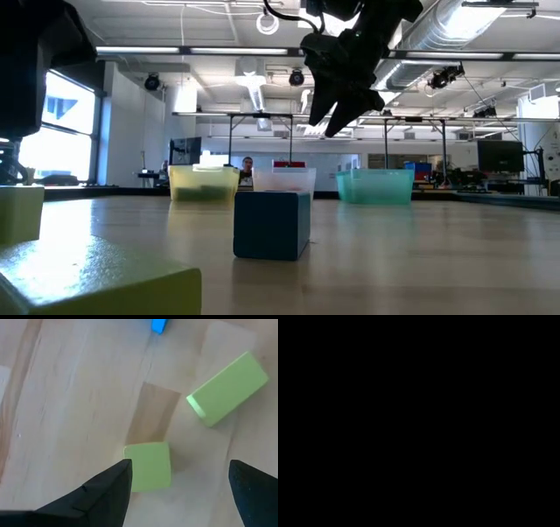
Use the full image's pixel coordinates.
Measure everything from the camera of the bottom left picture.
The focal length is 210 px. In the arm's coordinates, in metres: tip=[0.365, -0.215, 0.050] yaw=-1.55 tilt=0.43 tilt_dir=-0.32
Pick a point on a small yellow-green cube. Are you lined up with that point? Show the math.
Small yellow-green cube: at (148, 466)
Where the gripper would land: (173, 464)
Gap right in the image ≈ -0.016 m
Gap up in the image ≈ -0.001 m
Image right, in the arm's axes = (cos(yaw), sin(yaw)) = (cos(-1.55), sin(-1.55)) = (0.021, -1.000)
Image up, in the arm's axes = (-sin(yaw), cos(yaw)) = (1.000, 0.021)
Move = gap right × image right + gap up × image up = -0.016 × (0.021, -1.000) + (-0.001) × (1.000, 0.021) = (-0.001, 0.016) m
New position = tip + move = (0.365, -0.215) + (-0.001, 0.016) = (0.364, -0.199) m
Length of the move = √((-0.001)² + 0.016²) = 0.016 m
Lined up (within 0.02 m)? 0.016 < 0.02, so yes
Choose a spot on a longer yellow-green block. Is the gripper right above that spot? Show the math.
Longer yellow-green block: at (228, 389)
Where the gripper would land: (173, 464)
Gap right in the image ≈ 0.043 m
Gap up in the image ≈ 0.055 m
Image right, in the arm's axes = (cos(yaw), sin(yaw)) = (cos(-1.55), sin(-1.55)) = (0.021, -1.000)
Image up, in the arm's axes = (-sin(yaw), cos(yaw)) = (1.000, 0.021)
Move = gap right × image right + gap up × image up = 0.043 × (0.021, -1.000) + 0.055 × (1.000, 0.021) = (0.056, -0.042) m
New position = tip + move = (0.365, -0.215) + (0.056, -0.042) = (0.421, -0.257) m
Length of the move = √(0.056² + (-0.042)²) = 0.070 m
Lined up (within 0.02 m)? 0.070 ≥ 0.02, so no
